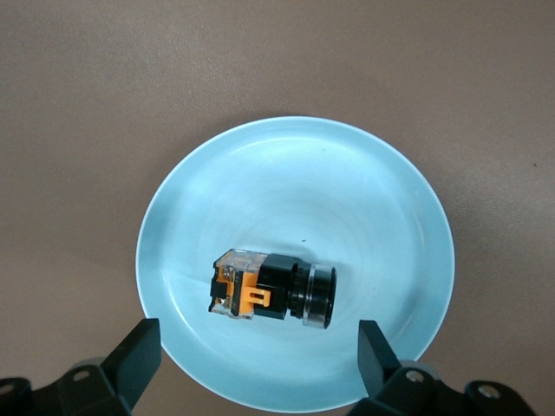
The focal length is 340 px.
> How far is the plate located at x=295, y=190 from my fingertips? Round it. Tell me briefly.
Looks like 9cm.
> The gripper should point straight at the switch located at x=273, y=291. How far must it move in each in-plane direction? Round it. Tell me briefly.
About 1cm to the right and 2cm up.
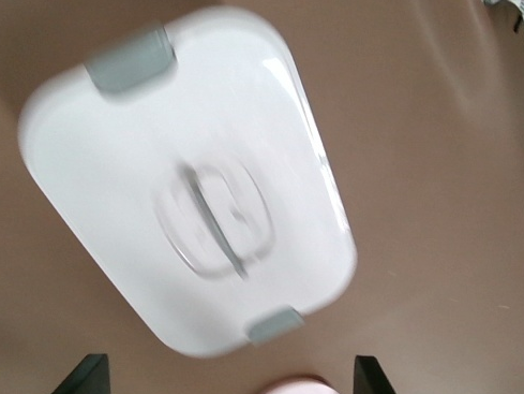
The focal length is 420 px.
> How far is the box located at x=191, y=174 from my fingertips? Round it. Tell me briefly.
Looks like 23cm.
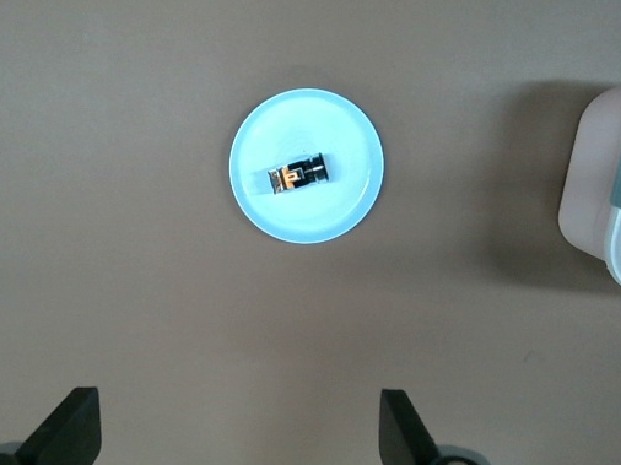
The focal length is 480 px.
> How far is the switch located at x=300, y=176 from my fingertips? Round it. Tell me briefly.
Looks like 42cm.
